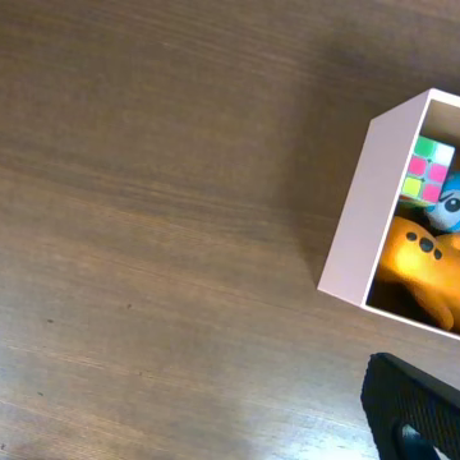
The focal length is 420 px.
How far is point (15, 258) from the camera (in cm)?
43.6
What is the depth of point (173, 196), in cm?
43.5
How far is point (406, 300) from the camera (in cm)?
42.8
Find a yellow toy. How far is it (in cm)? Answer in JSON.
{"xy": [449, 281], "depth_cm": 36.5}
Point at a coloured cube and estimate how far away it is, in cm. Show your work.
Location: (432, 155)
Opposite edges: (416, 203), (436, 142)
Size in pixels = √((436 − 416)² + (203 − 142)²) = 64 px
Actual size ≈ 5.9 cm
Distance = focal length × actual size ÷ size in pixels = 420 × 5.9 ÷ 64 = 38.7 cm
